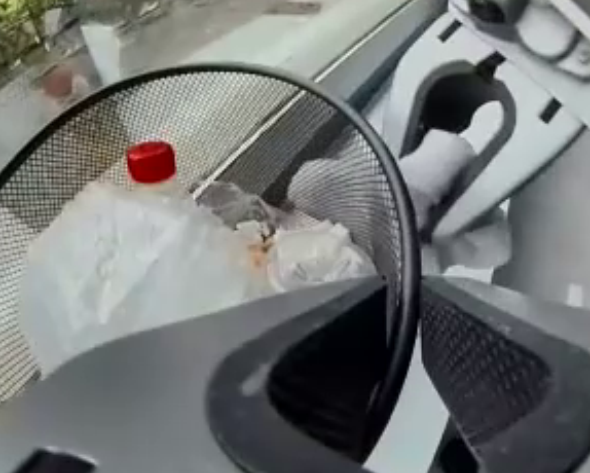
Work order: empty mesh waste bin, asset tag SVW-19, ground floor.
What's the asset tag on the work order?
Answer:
The asset tag is SVW-19.
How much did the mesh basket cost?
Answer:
I can't tell its price from the photo.
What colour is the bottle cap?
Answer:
Red.
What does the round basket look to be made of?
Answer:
It looks like metal wire mesh.
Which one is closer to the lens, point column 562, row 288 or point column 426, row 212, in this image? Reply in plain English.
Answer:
Of point column 562, row 288 and point column 426, row 212, the lower depth value goes to point column 426, row 212.
